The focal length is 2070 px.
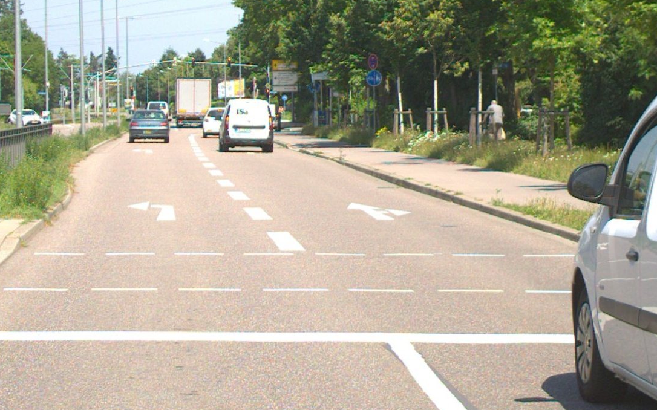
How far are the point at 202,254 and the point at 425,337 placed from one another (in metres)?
7.23

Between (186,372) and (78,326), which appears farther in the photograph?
(78,326)

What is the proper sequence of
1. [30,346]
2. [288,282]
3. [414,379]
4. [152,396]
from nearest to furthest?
1. [152,396]
2. [414,379]
3. [30,346]
4. [288,282]

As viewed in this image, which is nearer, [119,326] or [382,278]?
[119,326]

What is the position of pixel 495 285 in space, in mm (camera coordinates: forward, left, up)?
(17805, -1425, -681)

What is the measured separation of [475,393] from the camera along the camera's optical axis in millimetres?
11112

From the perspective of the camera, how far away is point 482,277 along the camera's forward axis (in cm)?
1847

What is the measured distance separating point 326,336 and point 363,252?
759 centimetres

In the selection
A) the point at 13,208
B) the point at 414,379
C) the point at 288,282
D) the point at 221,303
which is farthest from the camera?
the point at 13,208

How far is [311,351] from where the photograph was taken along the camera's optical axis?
12.9 m

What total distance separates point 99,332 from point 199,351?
4.05 ft

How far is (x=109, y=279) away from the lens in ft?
58.8

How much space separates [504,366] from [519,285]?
5.44 meters

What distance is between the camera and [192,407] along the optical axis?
34.2 feet

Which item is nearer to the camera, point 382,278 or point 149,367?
point 149,367

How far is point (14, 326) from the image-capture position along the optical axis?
1414 cm

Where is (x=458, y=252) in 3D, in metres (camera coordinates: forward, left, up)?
(21.41, -1.33, -0.49)

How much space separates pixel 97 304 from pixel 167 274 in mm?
2804

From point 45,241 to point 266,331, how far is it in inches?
346

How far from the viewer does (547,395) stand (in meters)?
11.2

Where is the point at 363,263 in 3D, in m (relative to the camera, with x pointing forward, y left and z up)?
(19.81, -0.34, -0.55)

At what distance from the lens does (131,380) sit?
11.5m

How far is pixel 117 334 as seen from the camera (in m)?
13.7
